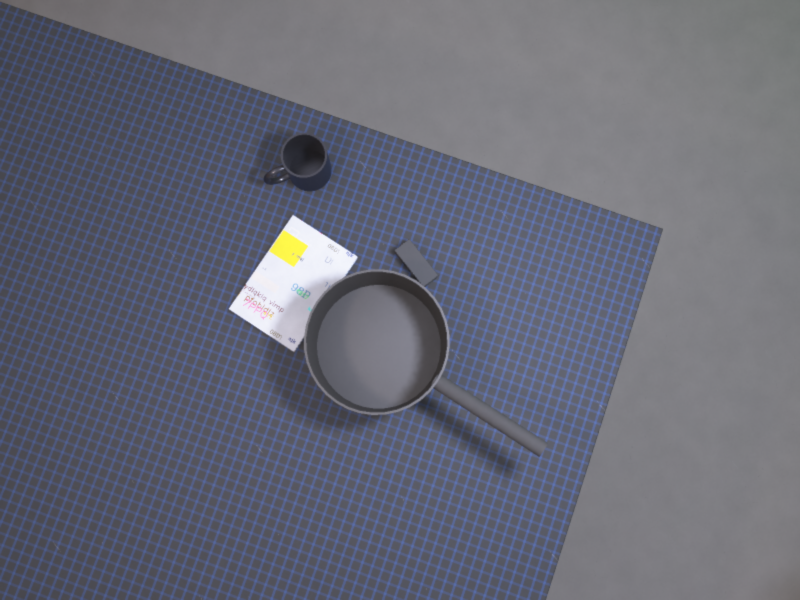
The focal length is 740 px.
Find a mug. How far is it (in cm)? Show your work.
Position in the image: (303, 162)
Edge pixels: (295, 185), (304, 133)
Size in pixels = √((304 − 295)² + (185 − 133)²) = 53 px
Real size ≈ 7.8 cm
Distance = focal length × real size ÷ size in pixels = 740 × 7.8 ÷ 53 = 108.9 cm
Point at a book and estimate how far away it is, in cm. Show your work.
Position in the image: (291, 282)
Edge pixels: (262, 329), (324, 236)
Size in pixels = √((324 − 262)² + (329 − 236)²) = 112 px
Real size ≈ 17.1 cm
Distance = focal length × real size ÷ size in pixels = 740 × 17.1 ÷ 112 = 113.0 cm
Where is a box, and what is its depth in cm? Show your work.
Position in the image: (416, 263)
Edge pixels: (401, 245), (430, 281)
Size in pixels = √((430 − 401)² + (281 − 245)²) = 46 px
Real size ≈ 7.0 cm
Distance = focal length × real size ÷ size in pixels = 740 × 7.0 ÷ 46 = 112.6 cm
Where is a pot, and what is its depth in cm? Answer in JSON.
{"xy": [389, 350], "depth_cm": 112.2}
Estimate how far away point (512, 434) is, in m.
0.98
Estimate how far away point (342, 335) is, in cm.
112.5
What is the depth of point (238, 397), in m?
1.12
